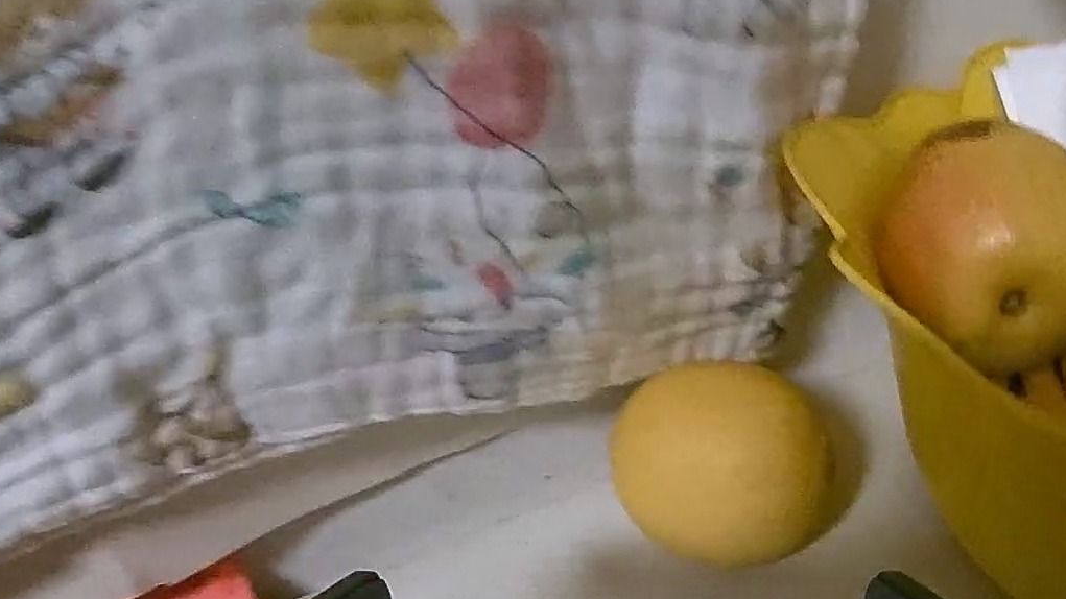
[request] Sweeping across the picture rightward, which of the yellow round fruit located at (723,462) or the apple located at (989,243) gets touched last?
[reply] The apple
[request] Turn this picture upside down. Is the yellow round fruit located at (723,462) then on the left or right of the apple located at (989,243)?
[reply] Right
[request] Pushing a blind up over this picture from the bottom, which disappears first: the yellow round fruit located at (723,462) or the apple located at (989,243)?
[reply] The yellow round fruit
